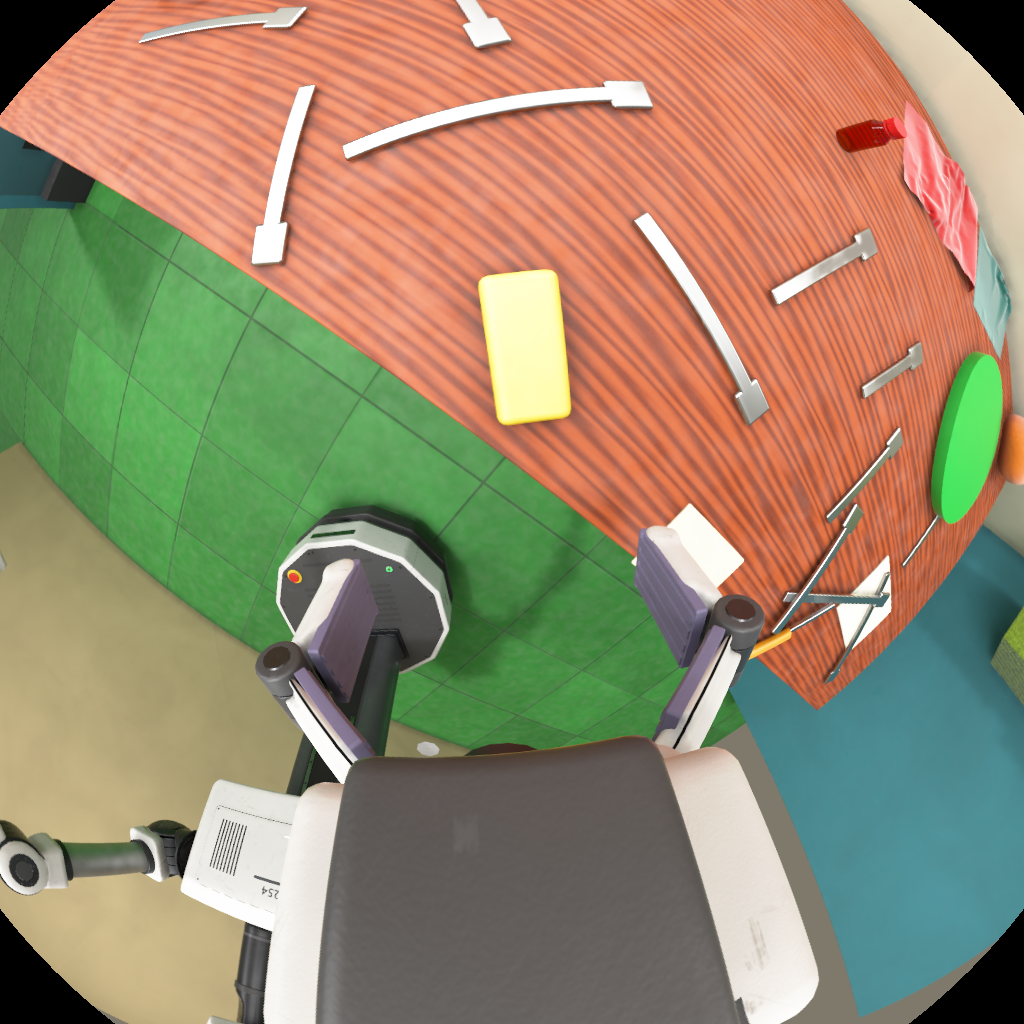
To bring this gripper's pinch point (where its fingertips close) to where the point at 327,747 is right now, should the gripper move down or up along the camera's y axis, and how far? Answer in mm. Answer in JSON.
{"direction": "down", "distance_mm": 32}

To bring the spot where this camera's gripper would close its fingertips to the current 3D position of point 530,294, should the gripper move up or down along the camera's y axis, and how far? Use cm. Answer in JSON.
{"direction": "up", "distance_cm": 17.9}

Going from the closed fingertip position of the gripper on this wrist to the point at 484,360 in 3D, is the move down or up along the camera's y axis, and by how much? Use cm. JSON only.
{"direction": "up", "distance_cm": 14.5}

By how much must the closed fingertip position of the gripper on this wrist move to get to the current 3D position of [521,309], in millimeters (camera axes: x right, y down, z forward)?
(10, -169, 124)

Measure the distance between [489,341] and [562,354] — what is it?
2.20 inches

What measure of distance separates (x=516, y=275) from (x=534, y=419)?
0.113 metres

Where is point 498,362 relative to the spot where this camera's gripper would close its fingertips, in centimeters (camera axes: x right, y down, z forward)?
(-0.7, -13.3, 14.2)

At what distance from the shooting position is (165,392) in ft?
3.083

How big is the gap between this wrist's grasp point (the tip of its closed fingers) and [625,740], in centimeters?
10.4

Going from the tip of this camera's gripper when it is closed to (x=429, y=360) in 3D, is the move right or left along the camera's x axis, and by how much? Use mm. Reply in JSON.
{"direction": "left", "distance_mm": 64}

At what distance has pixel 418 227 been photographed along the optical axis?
0.808 ft

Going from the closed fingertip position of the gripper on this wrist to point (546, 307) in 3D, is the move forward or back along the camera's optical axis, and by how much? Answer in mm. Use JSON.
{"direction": "forward", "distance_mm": 124}

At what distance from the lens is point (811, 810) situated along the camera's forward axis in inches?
29.82

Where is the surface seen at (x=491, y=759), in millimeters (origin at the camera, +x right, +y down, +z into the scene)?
(-2, 23, 32)

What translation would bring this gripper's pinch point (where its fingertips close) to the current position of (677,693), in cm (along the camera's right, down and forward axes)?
(3.8, 1.7, -6.4)

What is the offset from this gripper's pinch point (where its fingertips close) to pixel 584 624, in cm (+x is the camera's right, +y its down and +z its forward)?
(29.4, 43.0, 136.9)

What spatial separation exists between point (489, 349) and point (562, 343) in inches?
2.17

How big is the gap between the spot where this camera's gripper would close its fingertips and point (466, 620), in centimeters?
138.8

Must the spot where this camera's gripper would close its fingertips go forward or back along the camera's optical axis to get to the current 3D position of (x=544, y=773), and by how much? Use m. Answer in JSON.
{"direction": "back", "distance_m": 0.105}

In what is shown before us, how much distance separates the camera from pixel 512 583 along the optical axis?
1.380 metres
